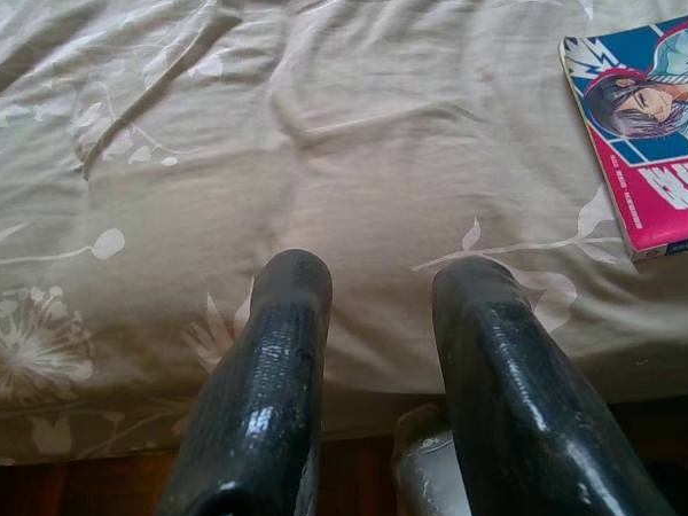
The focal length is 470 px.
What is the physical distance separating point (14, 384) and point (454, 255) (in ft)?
0.910

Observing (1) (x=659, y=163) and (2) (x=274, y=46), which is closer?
(1) (x=659, y=163)

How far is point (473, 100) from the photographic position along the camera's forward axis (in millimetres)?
308

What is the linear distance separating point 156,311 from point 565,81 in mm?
303

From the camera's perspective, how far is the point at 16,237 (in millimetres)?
295

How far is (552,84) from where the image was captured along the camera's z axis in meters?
0.308

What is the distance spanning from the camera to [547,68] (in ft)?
1.027

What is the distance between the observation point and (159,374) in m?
0.278

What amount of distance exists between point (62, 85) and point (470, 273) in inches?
14.41

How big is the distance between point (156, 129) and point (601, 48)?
30.7 centimetres

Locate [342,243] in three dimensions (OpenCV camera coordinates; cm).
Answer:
(-0.2, -0.9, 27.7)

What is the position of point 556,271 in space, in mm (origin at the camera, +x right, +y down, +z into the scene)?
(122, 8, 265)

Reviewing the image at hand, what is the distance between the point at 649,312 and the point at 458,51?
0.692ft

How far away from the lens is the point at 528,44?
1.059 feet

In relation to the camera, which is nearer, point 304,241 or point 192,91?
point 304,241

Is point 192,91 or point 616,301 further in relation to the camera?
point 192,91

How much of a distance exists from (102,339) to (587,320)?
28.4cm

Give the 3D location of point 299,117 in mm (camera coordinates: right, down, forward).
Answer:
(-31, -96, 314)

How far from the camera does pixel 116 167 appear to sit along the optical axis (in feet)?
1.014

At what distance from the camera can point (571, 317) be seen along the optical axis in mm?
262

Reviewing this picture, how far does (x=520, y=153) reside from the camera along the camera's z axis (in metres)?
0.290
